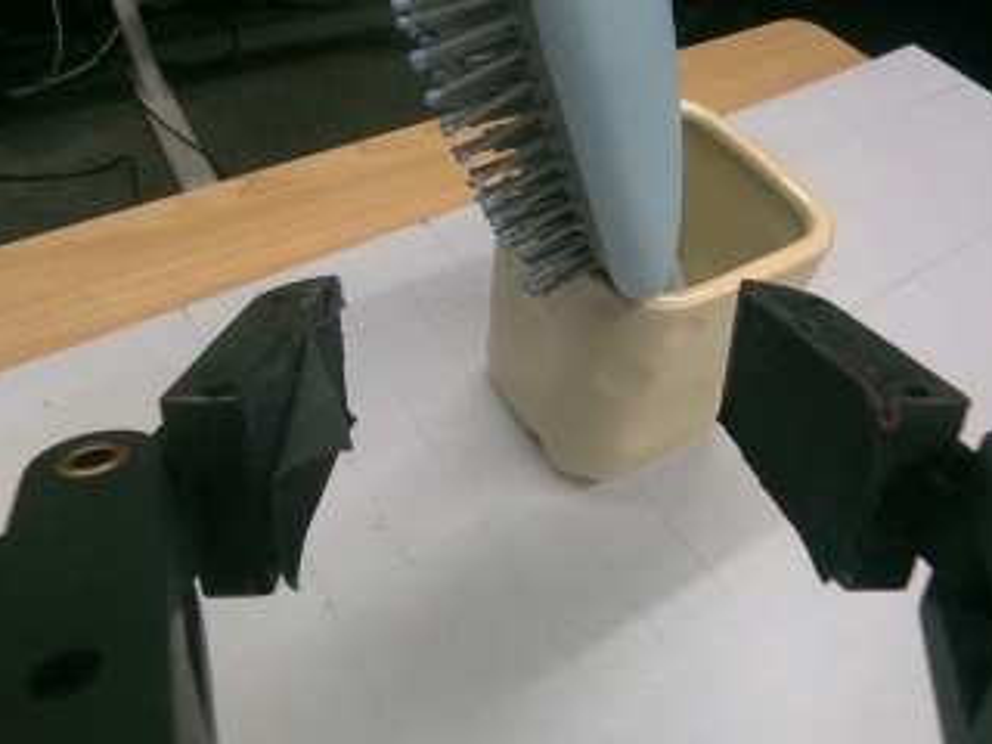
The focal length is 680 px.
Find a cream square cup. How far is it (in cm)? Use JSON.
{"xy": [621, 385], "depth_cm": 20.0}
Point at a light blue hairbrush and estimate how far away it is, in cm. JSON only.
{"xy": [590, 141], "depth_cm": 11.7}
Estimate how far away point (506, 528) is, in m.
0.25
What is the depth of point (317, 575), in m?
0.23
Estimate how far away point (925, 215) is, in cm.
37.5
